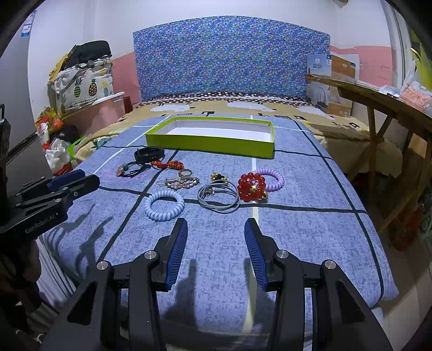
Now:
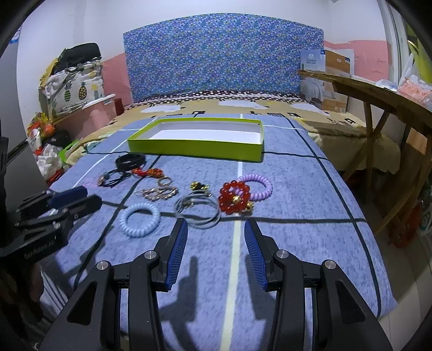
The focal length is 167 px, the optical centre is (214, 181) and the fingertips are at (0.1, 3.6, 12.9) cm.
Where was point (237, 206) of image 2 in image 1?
[254, 194]
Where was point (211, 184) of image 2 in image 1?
[229, 176]
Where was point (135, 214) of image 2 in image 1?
[158, 200]
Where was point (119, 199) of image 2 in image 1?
[141, 188]
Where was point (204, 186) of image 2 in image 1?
[223, 177]
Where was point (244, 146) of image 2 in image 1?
[257, 143]
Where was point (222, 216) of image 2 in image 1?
[241, 203]
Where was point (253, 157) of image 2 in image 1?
[266, 154]
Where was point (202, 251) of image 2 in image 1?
[226, 232]
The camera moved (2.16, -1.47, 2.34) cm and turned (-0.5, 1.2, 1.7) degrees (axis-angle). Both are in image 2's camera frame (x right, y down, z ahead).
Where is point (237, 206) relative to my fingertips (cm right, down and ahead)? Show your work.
Match in image 1: (254, 194)
Lens distortion: small
With the camera's turn undone = (254, 194) rotated by (0.5, -1.2, -1.7) degrees = (251, 191)
Shift in y = 191 - 206 = -15 px
Pixels from centre = 191 - 181 = 10 px
Depth = (focal length × move down - pixels from centre × move ahead) / shift = (167 × (-1.47) - 10 × 2.34) / (-15) = (-245.49 - 23.4) / (-15) = -268.89 / (-15) = 17.9 cm
Right of the camera = (x - centre x) × depth / focal length = (237 - 214) × 17.9 / 167 = 2.5 cm
Down from the camera = (y - centre y) × depth / focal length = (206 - 181) × 17.9 / 167 = 2.7 cm
From the fingertips = (right, down, depth) - fingertips = (2.5, 2.7, 17.9) - (0.1, 3.6, 12.9) = (2.4, -0.9, 5.0) cm
Would closing now pinch that exact spot? no
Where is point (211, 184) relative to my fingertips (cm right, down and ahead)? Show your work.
Match in image 1: (229, 176)
Lens distortion: small
With the camera's turn undone = (229, 176) rotated by (0.5, -1.2, -1.7) degrees = (225, 174)
Shift in x = 225 - 211 = 14 px
Pixels from centre = 225 - 214 = 11 px
Depth = (focal length × move right - pixels from centre × move ahead) / shift = (167 × 2.16 - 11 × 2.34) / 14 = (360.72 - 25.74) / 14 = 334.98 / 14 = 23.9 cm
Right of the camera = (x - centre x) × depth / focal length = (211 - 214) × 23.9 / 167 = -0.4 cm
Down from the camera = (y - centre y) × depth / focal length = (184 - 181) × 23.9 / 167 = 0.4 cm
From the fingertips = (right, down, depth) - fingertips = (-0.4, 0.4, 23.9) - (0.1, 3.6, 12.9) = (-0.5, -3.2, 11.0) cm
Would closing now pinch that exact spot? no
